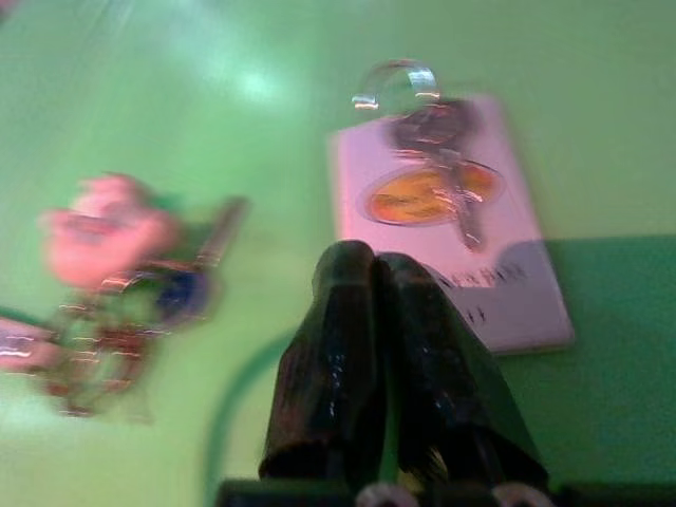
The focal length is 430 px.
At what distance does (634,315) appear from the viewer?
0.085 m

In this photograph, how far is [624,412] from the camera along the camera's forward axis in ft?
0.255

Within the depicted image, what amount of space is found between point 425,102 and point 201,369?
0.326ft

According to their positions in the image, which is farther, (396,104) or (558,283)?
(396,104)

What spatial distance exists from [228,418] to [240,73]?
0.430 ft

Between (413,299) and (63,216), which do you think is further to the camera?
(63,216)

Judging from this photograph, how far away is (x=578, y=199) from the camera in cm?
10.0

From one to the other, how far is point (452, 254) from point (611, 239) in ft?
0.113

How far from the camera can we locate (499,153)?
0.111 m

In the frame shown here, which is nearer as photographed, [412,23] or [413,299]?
[413,299]

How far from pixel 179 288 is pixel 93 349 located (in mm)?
33

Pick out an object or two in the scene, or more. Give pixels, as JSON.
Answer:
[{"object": "ring", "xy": [424, 80]}]

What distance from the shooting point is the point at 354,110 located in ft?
0.449

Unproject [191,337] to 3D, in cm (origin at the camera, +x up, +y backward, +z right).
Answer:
(-2.6, -11.6, -4.0)

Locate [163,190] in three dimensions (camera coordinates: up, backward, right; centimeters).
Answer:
(1.9, -14.8, -6.0)

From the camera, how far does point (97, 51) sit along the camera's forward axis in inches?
8.91

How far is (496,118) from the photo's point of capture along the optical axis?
0.383ft

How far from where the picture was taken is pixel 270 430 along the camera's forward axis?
6.9cm
